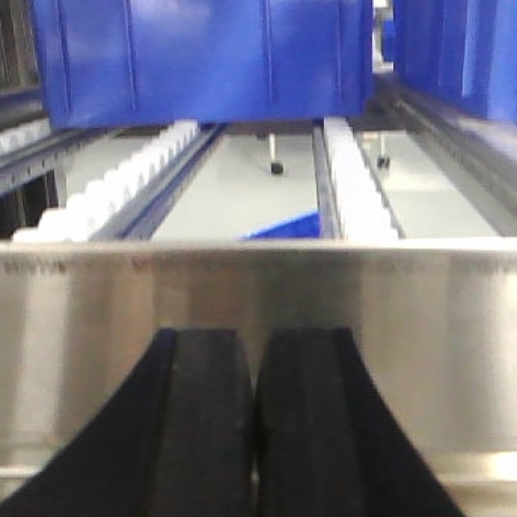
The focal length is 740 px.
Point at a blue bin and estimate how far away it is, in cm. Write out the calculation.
Location: (214, 29)
Edges: (37, 41), (371, 21)
Span in the image = √((371 - 37)² + (41 - 21)²) = 335 px
True span ≈ 31.6 cm
Distance = focal length · true span / span in the image = 740 · 31.6 / 335 = 69.8 cm
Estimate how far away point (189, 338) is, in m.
0.107
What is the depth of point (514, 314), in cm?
22.4
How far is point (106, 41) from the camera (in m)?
0.706
